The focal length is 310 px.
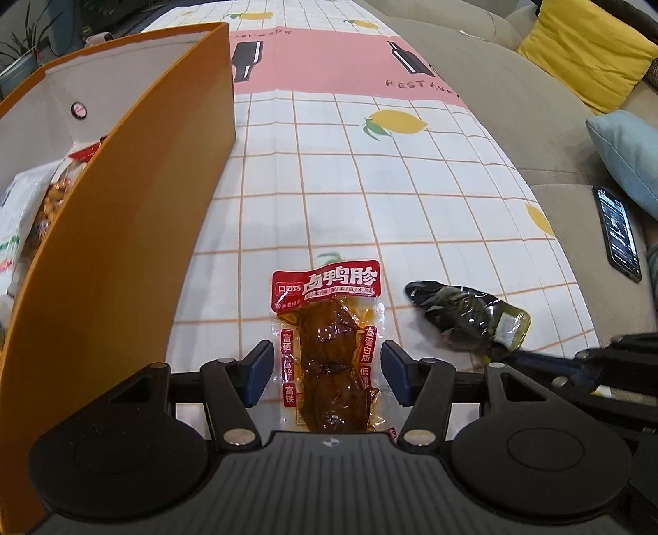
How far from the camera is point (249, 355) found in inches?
4.92

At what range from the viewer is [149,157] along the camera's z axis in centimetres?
11.5

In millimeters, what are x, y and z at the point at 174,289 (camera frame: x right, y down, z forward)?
(-95, 8, 170)

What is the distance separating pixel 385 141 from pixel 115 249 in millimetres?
258

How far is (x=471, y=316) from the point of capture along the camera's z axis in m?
0.162

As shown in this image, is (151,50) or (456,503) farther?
(151,50)

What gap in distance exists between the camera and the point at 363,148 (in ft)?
0.880

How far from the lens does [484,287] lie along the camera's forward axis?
0.212 meters

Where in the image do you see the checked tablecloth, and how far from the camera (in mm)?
[370, 197], 239 mm

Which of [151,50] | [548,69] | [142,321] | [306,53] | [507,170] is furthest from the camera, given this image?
[548,69]

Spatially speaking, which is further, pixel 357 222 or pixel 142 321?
pixel 357 222

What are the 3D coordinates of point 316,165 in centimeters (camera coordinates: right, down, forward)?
(-1.2, -9.4, 25.0)

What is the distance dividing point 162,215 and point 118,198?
0.045 m

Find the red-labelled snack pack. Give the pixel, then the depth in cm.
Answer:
(329,350), 14.8 cm

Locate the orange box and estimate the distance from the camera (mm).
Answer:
[136, 230], 115 mm

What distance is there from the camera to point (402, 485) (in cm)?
4.5

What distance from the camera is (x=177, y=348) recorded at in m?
0.164

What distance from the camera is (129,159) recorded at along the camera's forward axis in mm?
98

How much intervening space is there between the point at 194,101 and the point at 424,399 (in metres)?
0.187

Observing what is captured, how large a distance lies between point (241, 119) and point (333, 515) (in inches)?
12.60
